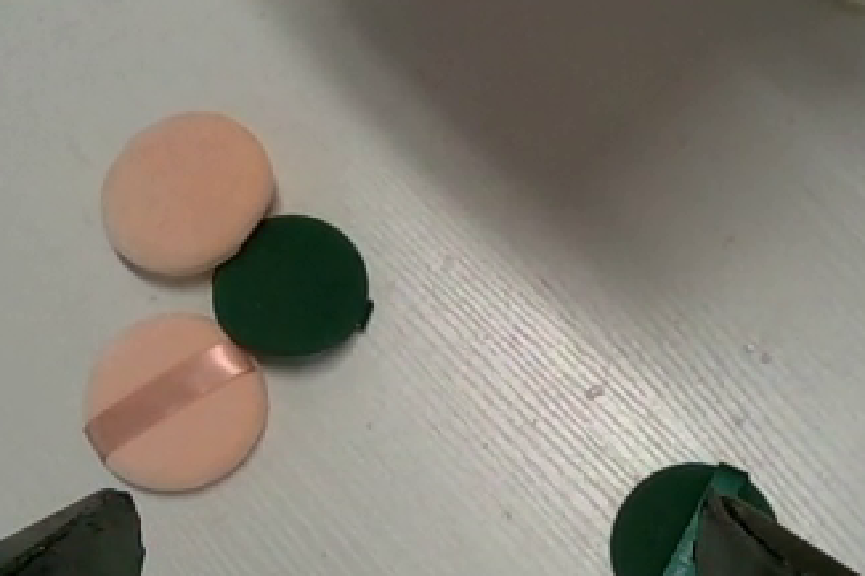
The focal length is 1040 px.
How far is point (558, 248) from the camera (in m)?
0.347
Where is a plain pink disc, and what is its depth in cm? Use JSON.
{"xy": [189, 187], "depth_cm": 34.9}
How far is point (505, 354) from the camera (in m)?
0.341
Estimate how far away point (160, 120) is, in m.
0.365
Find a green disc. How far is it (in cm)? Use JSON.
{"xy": [290, 295], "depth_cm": 34.1}
